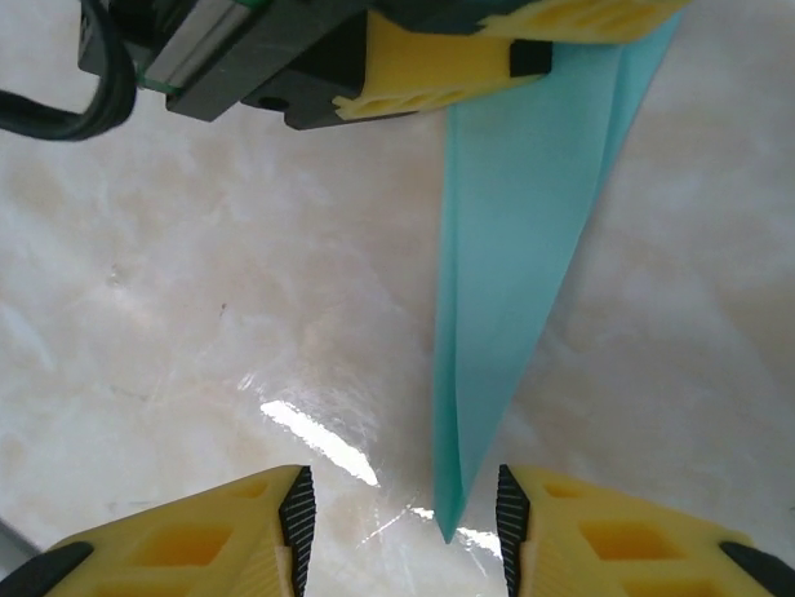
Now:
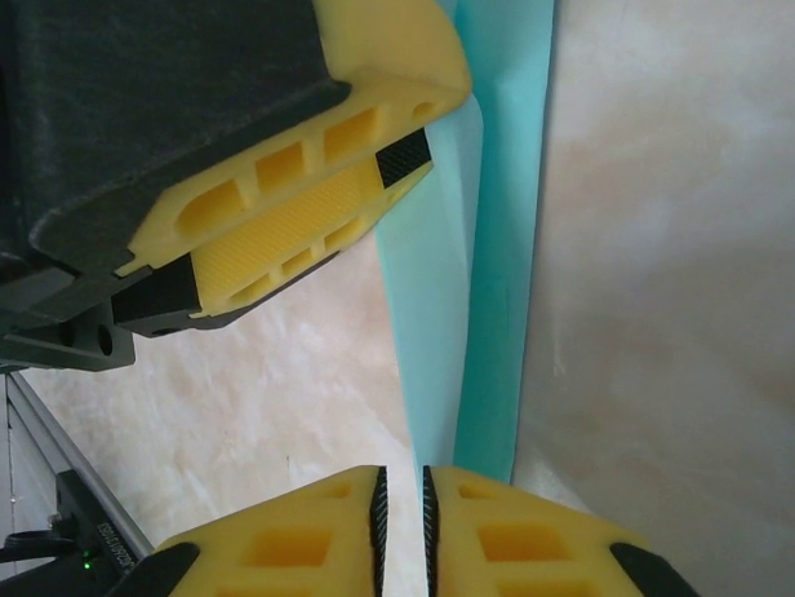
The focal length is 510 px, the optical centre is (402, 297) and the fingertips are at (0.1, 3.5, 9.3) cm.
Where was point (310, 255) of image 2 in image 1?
[423, 101]
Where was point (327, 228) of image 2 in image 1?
[459, 84]
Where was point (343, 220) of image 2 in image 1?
[471, 83]
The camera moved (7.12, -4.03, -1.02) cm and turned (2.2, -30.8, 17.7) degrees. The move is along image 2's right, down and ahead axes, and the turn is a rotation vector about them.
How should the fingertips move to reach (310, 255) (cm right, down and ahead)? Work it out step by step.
In image 1: (423, 101)
Lens distortion: small
Corrected for the turn = (423, 101) rotated by (-2.2, 30.8, -17.7) degrees = (653, 53)
Disparity in x = 653 - 310 = 343 px
Pixels from centre = 653 - 402 = 251 px
Depth = (focal length * move right - pixels from centre * move ahead) / disparity = (510 * 7.12 - 251 * (-1.02)) / 343 = (3631.2 - (-256.02)) / 343 = 3887.22 / 343 = 11.3 cm
Right of the camera = (x - centre x) * depth / focal length = (310 - 402) * 11.3 / 510 = -2.0 cm
Down from the camera = (y - centre y) * depth / focal length = (255 - 297) * 11.3 / 510 = -0.9 cm
Offset = (right, down, depth) - fingertips = (-2.0, -0.9, 11.3) - (0.1, 3.5, 9.3) = (-2.1, -4.4, 2.0) cm
Would the fingertips close on that exact spot? no
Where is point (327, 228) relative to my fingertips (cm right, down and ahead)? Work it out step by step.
In image 1: (459, 84)
Lens distortion: small
Corrected for the turn = (459, 84) rotated by (-2.2, 30.8, -17.7) degrees = (691, 12)
Disparity in x = 691 - 327 = 364 px
Pixels from centre = 691 - 402 = 289 px
Depth = (focal length * move right - pixels from centre * move ahead) / disparity = (510 * 7.12 - 289 * (-1.02)) / 364 = (3631.2 - (-294.78)) / 364 = 3925.98 / 364 = 10.8 cm
Right of the camera = (x - centre x) * depth / focal length = (327 - 402) * 10.8 / 510 = -1.6 cm
Down from the camera = (y - centre y) * depth / focal length = (228 - 297) * 10.8 / 510 = -1.5 cm
Offset = (right, down, depth) - fingertips = (-1.6, -1.5, 10.8) - (0.1, 3.5, 9.3) = (-1.7, -5.0, 1.5) cm
Would the fingertips close on that exact spot? no
